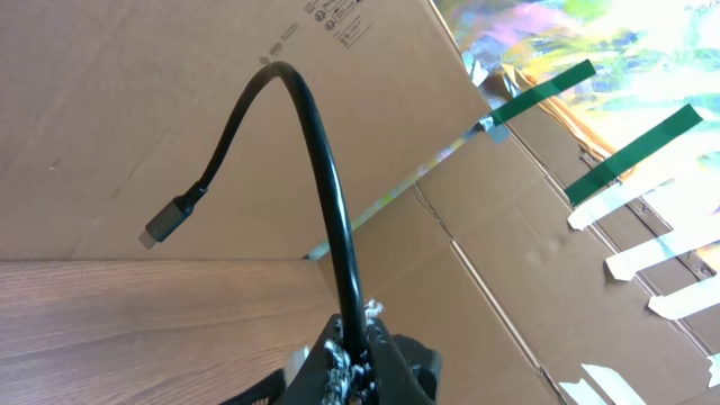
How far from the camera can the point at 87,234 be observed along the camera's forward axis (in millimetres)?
641

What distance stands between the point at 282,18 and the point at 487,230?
766 millimetres

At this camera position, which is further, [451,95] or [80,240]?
[451,95]

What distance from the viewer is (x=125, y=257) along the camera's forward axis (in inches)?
29.28

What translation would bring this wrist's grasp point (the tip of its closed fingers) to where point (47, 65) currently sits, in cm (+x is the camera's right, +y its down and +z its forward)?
(-34.7, -18.7, 30.7)

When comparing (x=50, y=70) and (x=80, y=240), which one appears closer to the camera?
(x=50, y=70)

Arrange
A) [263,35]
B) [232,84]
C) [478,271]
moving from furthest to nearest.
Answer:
1. [478,271]
2. [232,84]
3. [263,35]

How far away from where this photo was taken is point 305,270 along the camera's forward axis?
1206 mm

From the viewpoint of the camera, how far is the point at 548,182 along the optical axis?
3.120 feet

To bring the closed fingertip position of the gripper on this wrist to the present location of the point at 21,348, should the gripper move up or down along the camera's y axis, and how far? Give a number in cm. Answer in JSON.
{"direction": "down", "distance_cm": 18.1}

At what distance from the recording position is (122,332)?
2.145ft

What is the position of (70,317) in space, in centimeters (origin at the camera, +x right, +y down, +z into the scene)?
(-48.9, 19.2, 60.8)

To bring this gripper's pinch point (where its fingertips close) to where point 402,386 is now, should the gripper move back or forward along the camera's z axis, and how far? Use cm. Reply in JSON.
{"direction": "back", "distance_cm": 3.6}

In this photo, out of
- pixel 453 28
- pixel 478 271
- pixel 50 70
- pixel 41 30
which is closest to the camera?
pixel 41 30

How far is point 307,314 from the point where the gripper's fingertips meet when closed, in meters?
1.028

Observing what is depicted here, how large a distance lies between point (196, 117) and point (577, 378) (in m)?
0.993

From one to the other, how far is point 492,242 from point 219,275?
0.724 m

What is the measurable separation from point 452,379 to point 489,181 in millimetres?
560

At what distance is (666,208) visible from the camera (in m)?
0.820

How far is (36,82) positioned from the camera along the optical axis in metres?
0.410

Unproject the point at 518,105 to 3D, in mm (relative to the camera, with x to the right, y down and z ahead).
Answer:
(434, -272, 1009)

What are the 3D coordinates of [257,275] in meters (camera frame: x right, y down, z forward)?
(-0.290, 0.199, 1.016)

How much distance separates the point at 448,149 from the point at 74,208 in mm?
906

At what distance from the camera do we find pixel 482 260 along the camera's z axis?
3.320 ft

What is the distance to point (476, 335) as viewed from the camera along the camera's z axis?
99.1 cm

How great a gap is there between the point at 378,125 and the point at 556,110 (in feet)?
1.672
